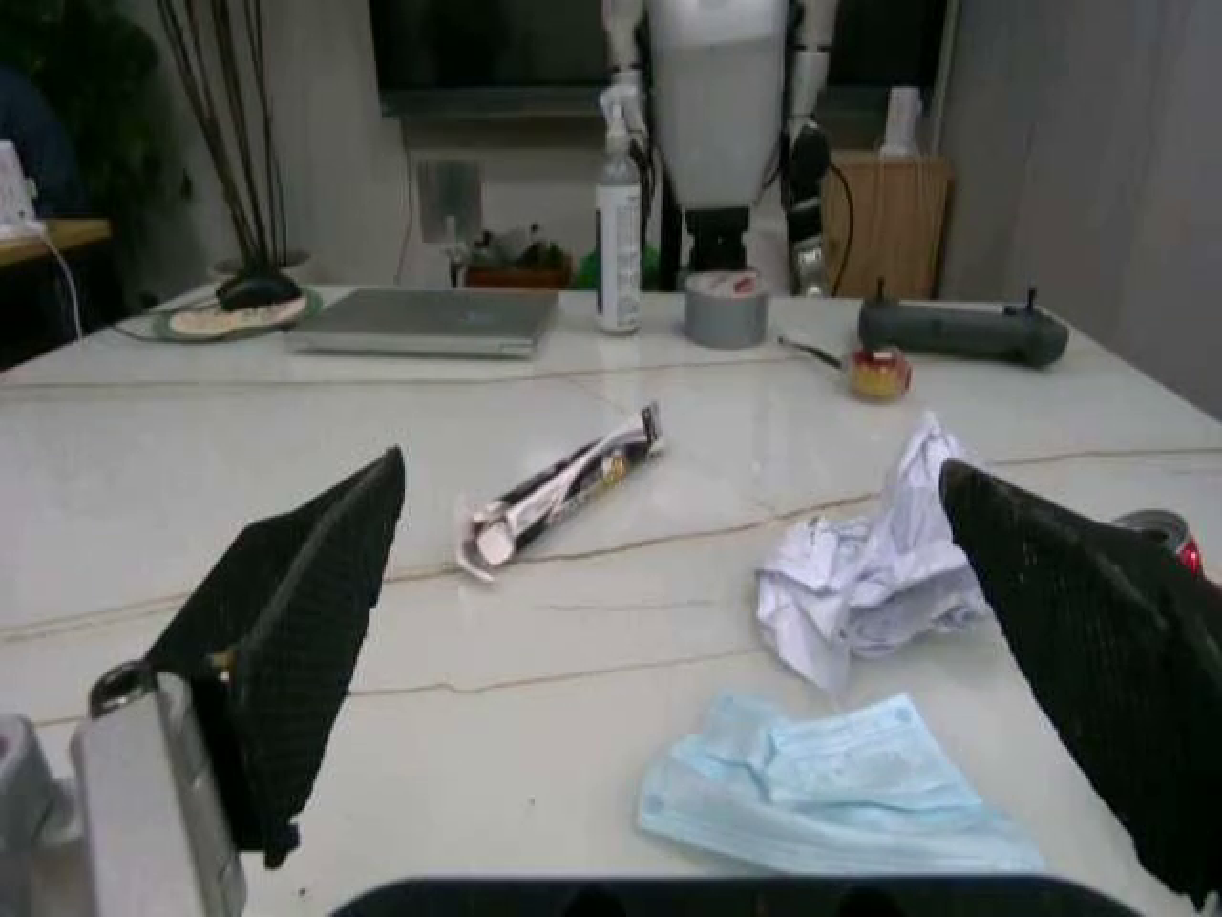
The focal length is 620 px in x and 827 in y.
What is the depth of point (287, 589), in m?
0.082
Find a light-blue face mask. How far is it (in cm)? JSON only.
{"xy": [854, 793], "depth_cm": 27.7}
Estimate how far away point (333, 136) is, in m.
2.498
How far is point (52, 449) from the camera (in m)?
0.558
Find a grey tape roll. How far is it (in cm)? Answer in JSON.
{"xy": [728, 300], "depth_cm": 72.5}
